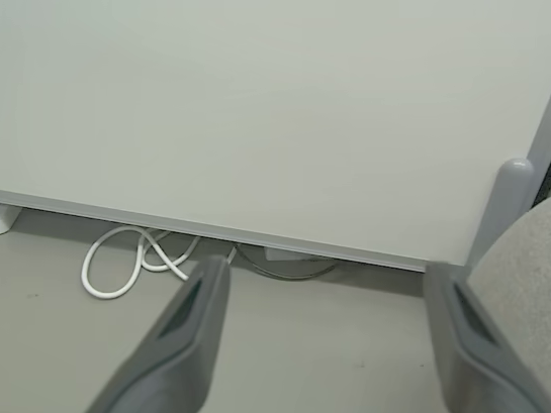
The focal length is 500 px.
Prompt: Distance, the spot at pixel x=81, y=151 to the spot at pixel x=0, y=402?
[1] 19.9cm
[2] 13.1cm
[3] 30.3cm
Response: 3

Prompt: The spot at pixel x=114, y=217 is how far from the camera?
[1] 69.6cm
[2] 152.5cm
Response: 1

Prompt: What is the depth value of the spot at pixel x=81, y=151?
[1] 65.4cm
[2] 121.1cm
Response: 1

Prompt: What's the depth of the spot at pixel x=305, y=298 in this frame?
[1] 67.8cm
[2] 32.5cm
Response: 1

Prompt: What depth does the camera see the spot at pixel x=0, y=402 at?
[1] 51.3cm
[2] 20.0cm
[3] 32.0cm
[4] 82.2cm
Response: 1

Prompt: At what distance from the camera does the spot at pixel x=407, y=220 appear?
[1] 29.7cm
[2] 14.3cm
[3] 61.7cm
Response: 3

